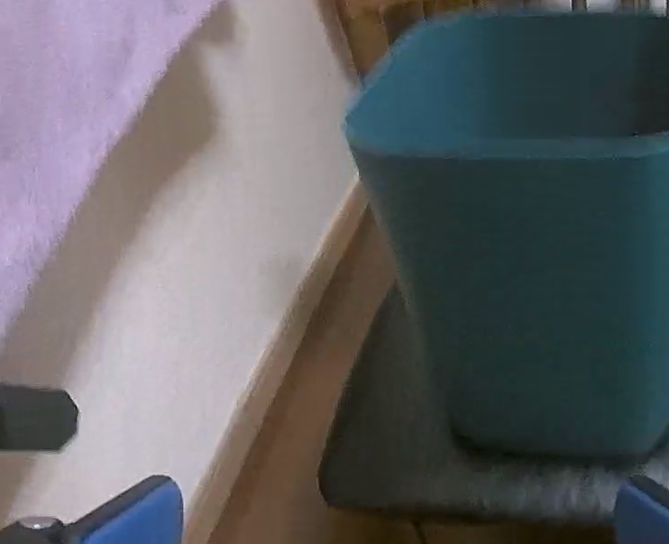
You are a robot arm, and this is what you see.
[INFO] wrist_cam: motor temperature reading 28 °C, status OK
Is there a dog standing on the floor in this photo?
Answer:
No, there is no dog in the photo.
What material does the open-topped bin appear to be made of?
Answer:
Plastic
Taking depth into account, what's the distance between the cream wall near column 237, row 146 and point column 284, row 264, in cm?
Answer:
Around 25.6 cm
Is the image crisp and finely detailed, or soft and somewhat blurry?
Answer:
The image is soft and somewhat blurry.
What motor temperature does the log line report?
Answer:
28 °C
